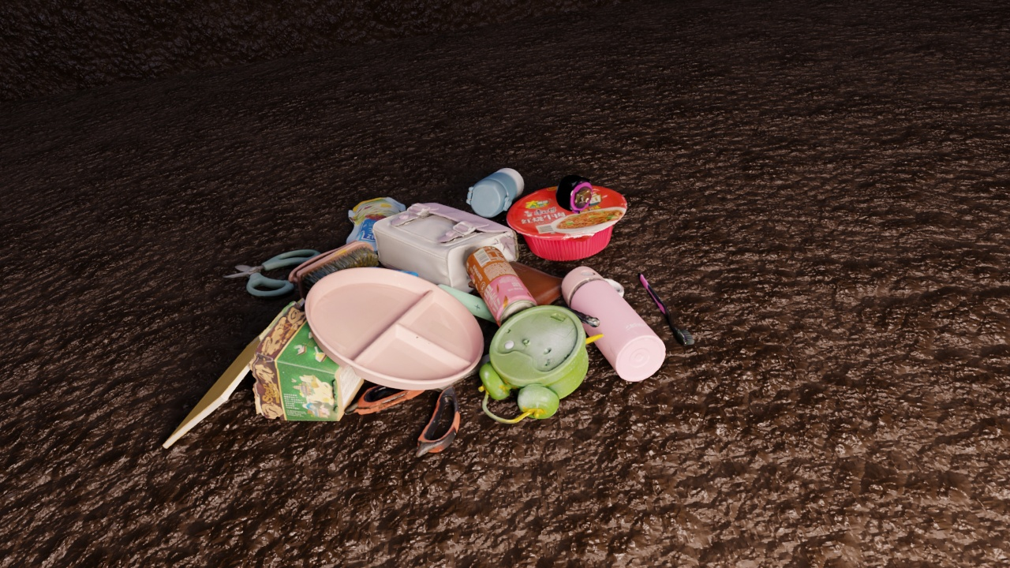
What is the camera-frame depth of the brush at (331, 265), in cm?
115.8
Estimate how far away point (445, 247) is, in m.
1.11
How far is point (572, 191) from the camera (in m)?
1.10
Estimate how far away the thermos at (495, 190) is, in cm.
124.9
